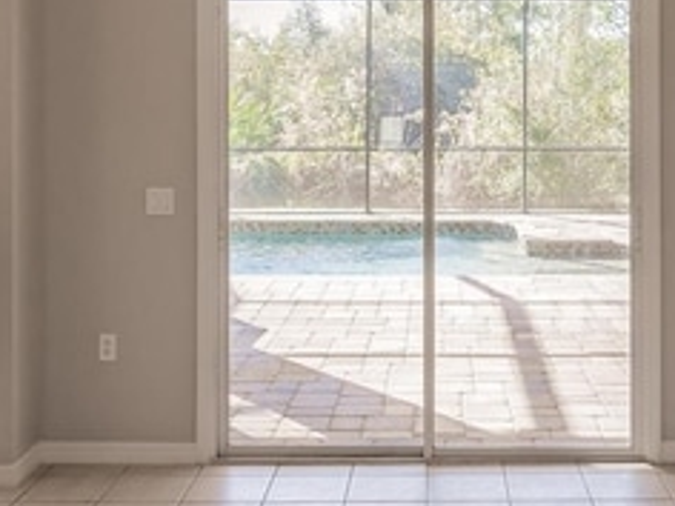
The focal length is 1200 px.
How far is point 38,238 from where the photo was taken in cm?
462

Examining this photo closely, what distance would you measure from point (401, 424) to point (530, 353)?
0.58 meters

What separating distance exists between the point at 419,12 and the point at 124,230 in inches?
54.9

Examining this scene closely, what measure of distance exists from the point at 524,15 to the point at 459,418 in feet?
5.24

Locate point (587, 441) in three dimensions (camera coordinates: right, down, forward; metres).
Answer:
(0.99, 0.74, 4.69)

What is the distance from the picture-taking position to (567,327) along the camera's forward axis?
4.67 m

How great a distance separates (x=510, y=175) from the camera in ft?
15.1

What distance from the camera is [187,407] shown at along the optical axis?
15.4 ft

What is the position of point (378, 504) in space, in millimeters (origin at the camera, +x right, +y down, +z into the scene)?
(146, 858, 4135)

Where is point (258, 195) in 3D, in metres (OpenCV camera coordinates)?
(-0.30, -0.22, 4.69)

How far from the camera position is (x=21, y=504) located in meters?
4.25

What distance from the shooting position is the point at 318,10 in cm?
466

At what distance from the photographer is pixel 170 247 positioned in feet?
15.2

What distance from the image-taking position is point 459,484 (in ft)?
14.3

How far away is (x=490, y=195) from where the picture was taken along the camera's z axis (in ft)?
15.2

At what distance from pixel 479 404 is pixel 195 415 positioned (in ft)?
3.59

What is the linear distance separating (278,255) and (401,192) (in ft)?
1.76

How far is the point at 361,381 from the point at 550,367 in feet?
2.47
